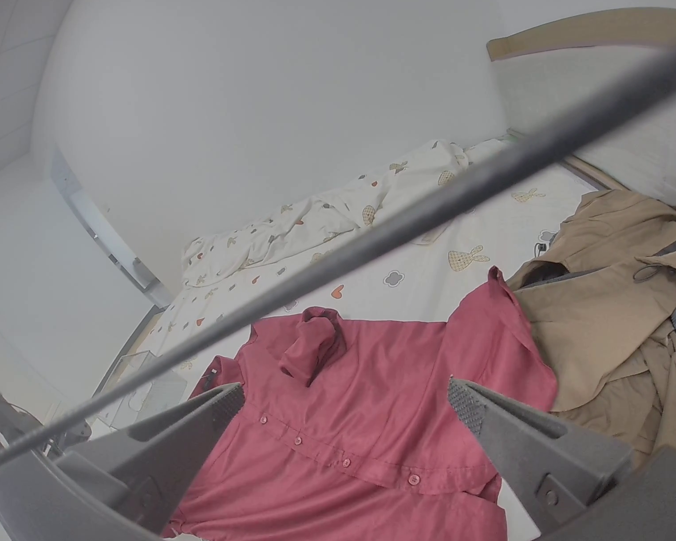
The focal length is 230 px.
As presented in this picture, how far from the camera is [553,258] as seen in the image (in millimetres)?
225

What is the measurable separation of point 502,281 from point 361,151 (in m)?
0.895

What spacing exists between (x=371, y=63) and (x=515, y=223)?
822 millimetres

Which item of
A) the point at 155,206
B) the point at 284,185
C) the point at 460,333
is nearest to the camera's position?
the point at 460,333

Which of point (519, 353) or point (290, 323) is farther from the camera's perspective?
point (290, 323)

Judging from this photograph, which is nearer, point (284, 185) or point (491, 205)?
point (491, 205)

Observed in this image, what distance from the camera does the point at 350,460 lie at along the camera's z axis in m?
0.246

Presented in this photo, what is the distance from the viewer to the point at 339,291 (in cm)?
54.9

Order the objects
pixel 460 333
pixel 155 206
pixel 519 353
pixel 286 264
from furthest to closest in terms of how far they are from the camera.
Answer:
pixel 155 206 → pixel 286 264 → pixel 460 333 → pixel 519 353

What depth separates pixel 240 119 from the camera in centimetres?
93.9

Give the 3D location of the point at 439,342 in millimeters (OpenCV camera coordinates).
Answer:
(147, 104, 309)

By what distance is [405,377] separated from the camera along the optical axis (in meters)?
0.298

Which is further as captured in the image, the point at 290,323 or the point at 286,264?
the point at 286,264

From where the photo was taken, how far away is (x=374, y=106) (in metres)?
0.829

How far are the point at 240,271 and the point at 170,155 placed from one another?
0.908 metres

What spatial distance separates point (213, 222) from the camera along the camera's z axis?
4.488ft

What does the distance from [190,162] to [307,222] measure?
0.904 meters

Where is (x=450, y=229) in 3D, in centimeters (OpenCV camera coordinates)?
(26.6, -9.8, 50.7)

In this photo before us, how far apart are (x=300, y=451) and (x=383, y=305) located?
29.5 centimetres

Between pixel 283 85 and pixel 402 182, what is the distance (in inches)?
28.58

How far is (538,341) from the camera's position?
20.9cm

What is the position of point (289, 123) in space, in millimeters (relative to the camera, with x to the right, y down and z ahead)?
(-224, -664, 925)

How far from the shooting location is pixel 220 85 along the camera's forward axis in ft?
2.764
